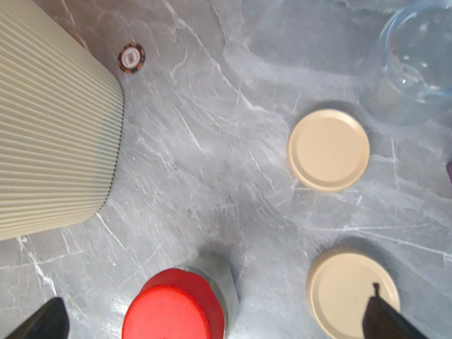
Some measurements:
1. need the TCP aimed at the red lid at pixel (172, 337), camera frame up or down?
Down
